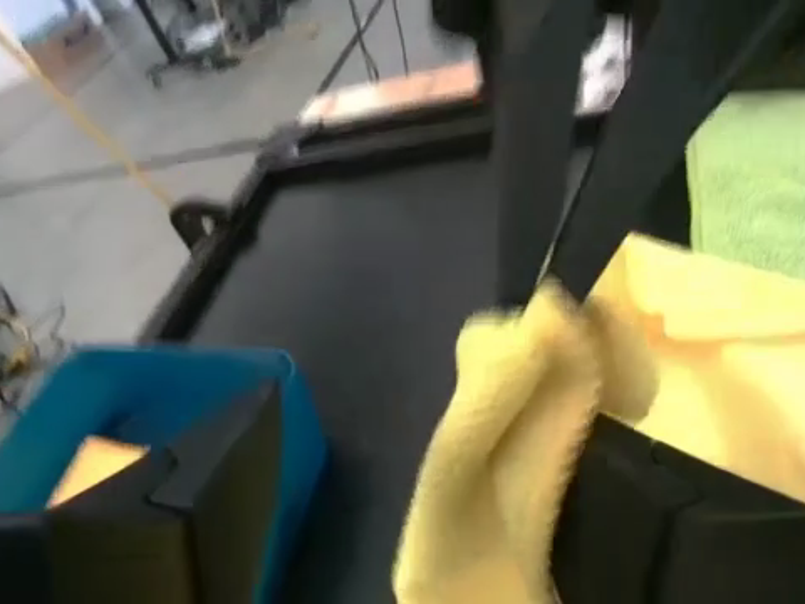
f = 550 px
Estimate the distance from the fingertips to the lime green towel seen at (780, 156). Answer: Roughly 0.351 meters
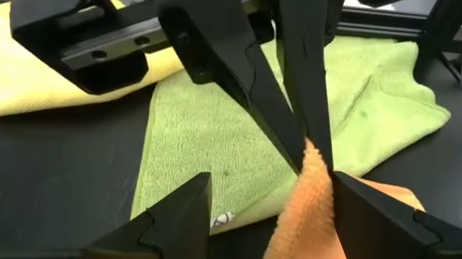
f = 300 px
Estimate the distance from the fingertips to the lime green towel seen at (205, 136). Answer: Roughly 0.159 meters
